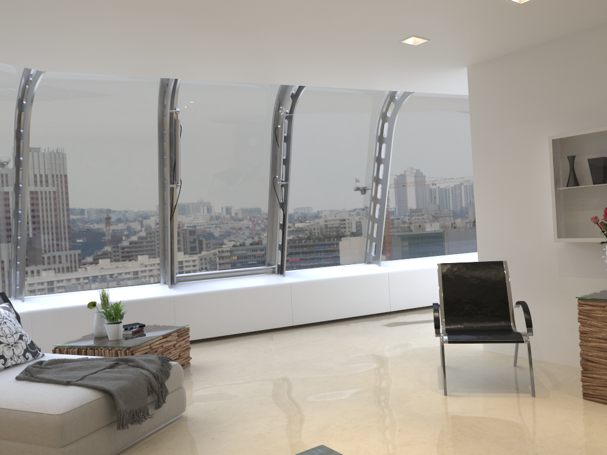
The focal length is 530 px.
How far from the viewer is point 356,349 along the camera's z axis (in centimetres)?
572

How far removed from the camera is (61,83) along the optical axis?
18.4ft

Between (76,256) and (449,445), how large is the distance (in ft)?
15.9

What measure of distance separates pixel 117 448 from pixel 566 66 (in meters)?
4.62

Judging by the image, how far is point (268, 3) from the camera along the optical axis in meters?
3.54

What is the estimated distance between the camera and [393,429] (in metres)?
3.51

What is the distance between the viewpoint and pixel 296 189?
7.26 metres

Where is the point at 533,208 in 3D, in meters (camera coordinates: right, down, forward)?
(2.14, -0.18, 4.87)

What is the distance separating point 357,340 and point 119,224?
126 inches

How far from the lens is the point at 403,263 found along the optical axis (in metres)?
7.99

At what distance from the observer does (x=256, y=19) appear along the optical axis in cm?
380

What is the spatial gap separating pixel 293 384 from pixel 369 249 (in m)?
3.71

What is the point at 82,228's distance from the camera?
625 centimetres

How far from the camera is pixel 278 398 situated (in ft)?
14.0

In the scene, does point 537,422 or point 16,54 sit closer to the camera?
point 537,422

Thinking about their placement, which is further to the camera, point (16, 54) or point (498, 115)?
point (498, 115)

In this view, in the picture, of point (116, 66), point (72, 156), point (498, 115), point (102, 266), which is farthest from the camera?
point (102, 266)

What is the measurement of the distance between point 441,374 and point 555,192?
1866 mm

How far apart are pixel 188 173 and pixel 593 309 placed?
185 inches

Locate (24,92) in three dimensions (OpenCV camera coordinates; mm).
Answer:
(-2923, -1413, 5509)

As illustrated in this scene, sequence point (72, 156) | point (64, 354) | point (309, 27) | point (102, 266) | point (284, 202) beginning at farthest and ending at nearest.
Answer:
1. point (284, 202)
2. point (102, 266)
3. point (72, 156)
4. point (64, 354)
5. point (309, 27)

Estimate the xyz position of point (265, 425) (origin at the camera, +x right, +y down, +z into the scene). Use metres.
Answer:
(-0.27, 1.40, 3.71)
